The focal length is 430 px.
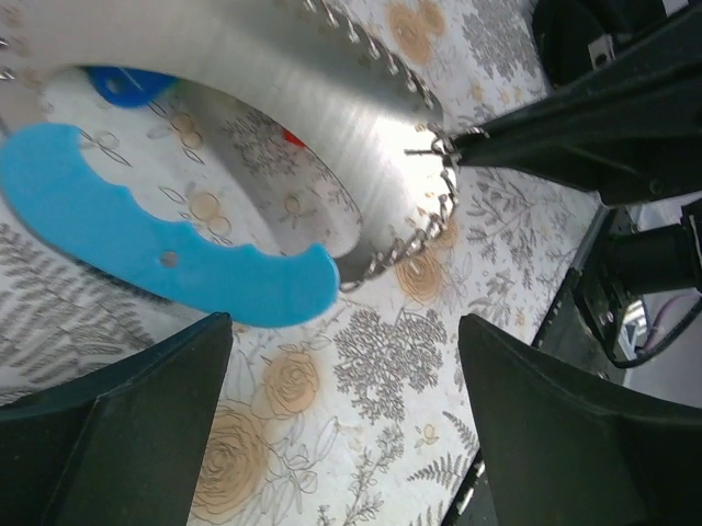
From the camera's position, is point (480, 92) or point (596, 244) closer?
point (480, 92)

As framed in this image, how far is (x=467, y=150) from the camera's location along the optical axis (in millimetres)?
165

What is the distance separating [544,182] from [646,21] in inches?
9.02

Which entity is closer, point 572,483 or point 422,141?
point 572,483

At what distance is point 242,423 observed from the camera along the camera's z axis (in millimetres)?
165

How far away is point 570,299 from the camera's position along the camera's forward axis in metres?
0.369

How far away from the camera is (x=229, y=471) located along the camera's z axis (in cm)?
15.8

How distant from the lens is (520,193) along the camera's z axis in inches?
13.94

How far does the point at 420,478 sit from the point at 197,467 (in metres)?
0.137

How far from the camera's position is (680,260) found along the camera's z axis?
1.235 ft

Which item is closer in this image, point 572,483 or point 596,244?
point 572,483

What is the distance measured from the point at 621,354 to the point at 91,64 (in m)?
0.462

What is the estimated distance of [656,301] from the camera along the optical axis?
50.5cm

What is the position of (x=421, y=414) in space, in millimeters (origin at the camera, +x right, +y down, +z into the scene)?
(36, 78, 227)

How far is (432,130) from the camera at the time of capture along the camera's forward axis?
0.162 meters

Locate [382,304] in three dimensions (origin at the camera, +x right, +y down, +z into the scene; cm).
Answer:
(1.5, 1.9, 22.6)

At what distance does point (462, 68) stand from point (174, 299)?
0.972ft

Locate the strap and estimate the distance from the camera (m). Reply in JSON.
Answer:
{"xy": [163, 263], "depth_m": 0.141}
